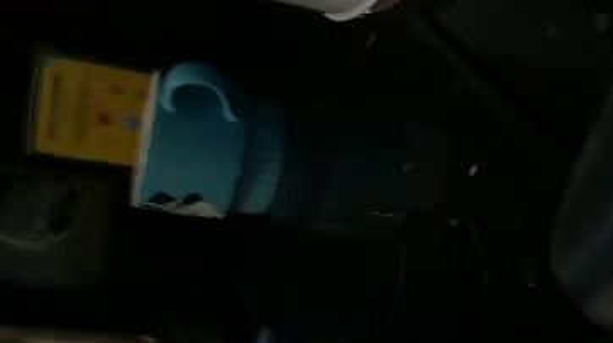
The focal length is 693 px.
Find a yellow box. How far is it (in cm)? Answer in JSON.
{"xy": [90, 106], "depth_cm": 50.8}
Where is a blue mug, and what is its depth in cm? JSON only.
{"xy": [204, 161], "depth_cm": 41.2}
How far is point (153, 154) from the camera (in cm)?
40.5
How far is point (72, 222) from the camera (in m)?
0.531
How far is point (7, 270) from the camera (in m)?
0.512
